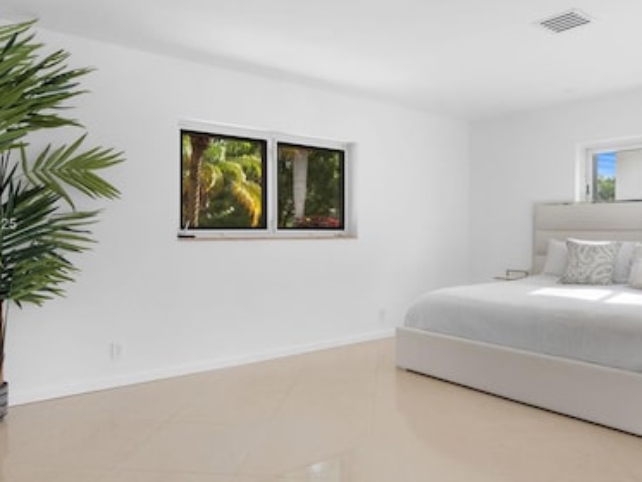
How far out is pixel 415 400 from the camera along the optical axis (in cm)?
330

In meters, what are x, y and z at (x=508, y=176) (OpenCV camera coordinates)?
(2.03, -0.70, 5.52)

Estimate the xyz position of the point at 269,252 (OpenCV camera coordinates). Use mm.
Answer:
(-415, 88, 4361)

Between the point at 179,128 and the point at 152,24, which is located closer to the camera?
the point at 152,24

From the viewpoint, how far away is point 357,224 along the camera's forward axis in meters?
4.92

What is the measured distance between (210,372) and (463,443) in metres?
2.03

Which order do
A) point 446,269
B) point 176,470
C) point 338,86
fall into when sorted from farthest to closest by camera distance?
point 446,269 > point 338,86 > point 176,470

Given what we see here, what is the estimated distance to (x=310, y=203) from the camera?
487 centimetres

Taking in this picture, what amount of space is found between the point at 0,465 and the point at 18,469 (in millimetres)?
103

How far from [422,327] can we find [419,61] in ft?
6.48

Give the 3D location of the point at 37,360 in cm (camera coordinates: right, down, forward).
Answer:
(-176, 74, 339)

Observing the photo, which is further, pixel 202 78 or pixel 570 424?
pixel 202 78

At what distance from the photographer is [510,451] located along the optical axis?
2534 mm

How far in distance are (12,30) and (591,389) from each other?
3.75 meters

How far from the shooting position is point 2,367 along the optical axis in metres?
3.12

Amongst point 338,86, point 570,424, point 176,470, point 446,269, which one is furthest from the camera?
point 446,269

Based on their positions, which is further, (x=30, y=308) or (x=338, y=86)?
(x=338, y=86)

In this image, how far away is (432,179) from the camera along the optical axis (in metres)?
5.56

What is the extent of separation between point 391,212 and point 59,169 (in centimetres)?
307

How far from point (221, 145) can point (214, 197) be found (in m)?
0.43

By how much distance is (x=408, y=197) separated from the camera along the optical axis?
5346 millimetres

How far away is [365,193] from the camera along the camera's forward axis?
4988 mm

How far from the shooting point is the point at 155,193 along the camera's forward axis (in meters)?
3.79
